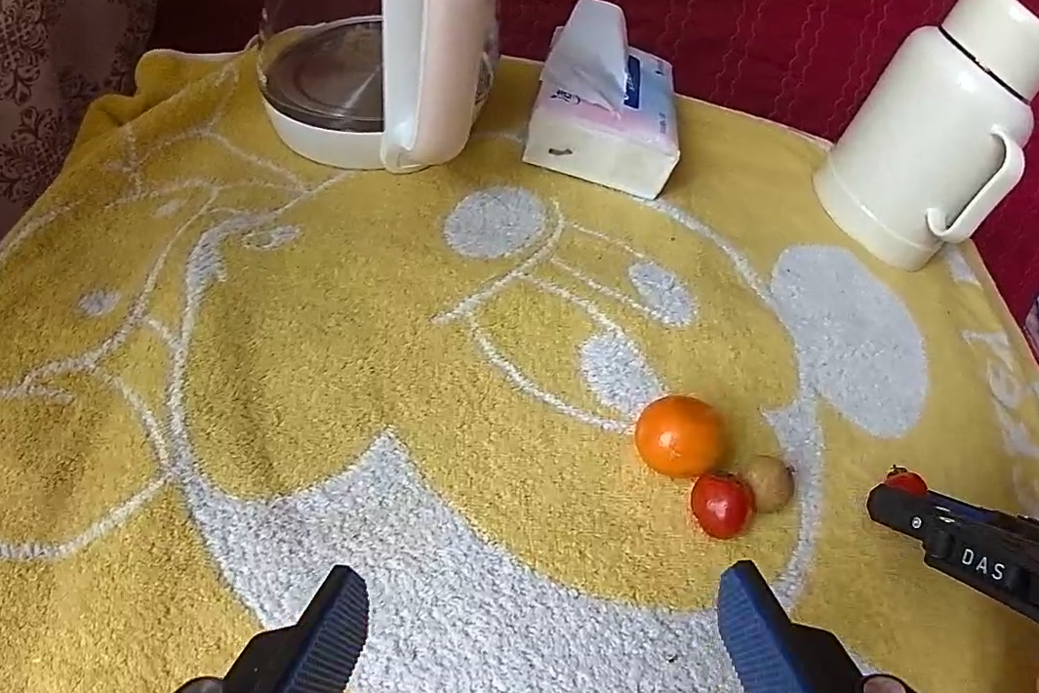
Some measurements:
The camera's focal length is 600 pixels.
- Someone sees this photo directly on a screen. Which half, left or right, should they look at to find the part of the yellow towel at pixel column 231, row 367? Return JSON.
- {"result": "left"}
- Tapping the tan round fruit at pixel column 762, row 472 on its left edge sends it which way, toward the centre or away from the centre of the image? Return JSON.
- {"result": "away from the centre"}
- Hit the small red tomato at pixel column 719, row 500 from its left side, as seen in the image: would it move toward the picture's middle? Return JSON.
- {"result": "no"}
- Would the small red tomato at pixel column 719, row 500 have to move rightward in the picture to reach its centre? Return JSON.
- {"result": "no"}
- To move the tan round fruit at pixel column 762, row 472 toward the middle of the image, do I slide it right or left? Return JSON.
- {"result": "left"}
